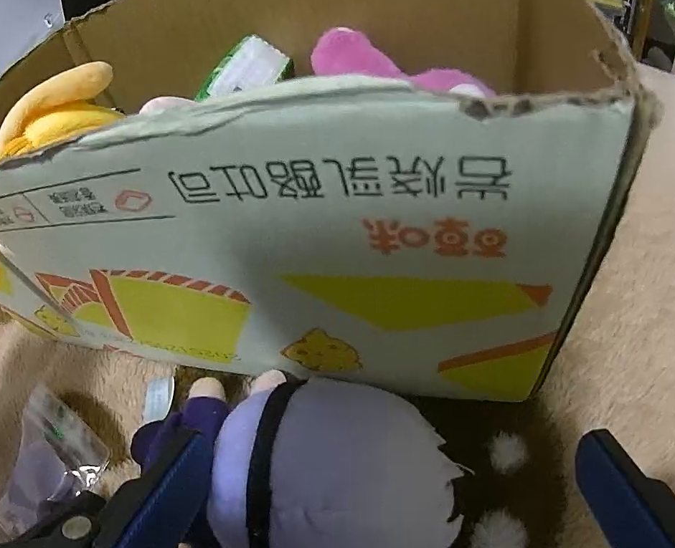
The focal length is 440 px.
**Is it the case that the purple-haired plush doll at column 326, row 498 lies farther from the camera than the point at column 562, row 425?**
no

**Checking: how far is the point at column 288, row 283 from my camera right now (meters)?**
about 0.096 m

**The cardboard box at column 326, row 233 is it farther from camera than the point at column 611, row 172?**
yes

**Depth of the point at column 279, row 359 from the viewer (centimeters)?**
about 13.5 cm

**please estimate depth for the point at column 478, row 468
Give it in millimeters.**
about 128 mm

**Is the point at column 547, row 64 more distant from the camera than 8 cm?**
yes

